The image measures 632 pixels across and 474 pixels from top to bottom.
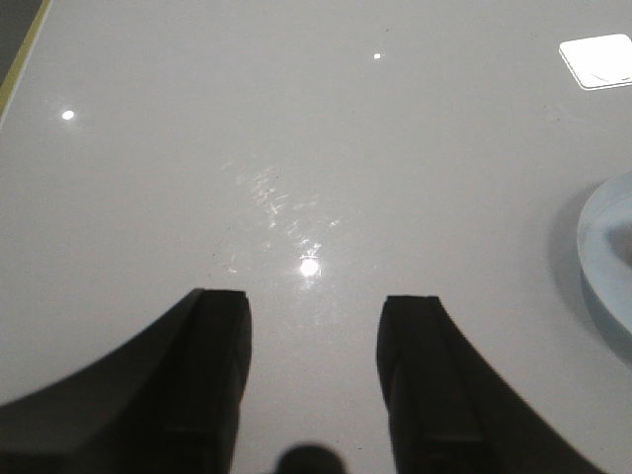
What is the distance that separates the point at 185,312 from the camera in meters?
0.102

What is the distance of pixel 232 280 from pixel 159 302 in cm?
6.2

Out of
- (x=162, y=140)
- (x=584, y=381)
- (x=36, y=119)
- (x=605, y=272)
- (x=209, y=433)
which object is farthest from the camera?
(x=36, y=119)

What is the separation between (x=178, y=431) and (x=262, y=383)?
292mm

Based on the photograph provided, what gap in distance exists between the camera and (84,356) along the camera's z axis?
15.04 inches

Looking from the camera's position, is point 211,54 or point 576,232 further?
point 211,54

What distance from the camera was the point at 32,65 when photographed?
2.078 ft

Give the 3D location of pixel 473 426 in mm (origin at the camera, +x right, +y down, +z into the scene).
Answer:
(24, 32, 74)

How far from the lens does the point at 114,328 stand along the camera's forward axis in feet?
1.291

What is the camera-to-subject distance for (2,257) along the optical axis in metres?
0.450

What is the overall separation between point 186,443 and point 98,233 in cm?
42.0

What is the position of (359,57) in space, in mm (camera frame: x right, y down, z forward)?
(50, -183, 564)

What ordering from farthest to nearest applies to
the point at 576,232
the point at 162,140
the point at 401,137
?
the point at 162,140 → the point at 401,137 → the point at 576,232

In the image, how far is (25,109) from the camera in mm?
579

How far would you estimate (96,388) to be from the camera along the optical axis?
0.243 feet

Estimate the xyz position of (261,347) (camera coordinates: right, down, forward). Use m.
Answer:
(-0.042, 0.100, 0.369)

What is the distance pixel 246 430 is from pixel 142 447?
28.8cm

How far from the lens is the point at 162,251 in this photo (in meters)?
0.433

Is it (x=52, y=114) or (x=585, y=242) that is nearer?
(x=585, y=242)

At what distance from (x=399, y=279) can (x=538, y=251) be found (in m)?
0.113

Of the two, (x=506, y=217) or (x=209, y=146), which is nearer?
(x=506, y=217)

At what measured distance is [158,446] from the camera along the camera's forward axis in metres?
0.077

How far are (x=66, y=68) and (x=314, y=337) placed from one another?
1.608ft
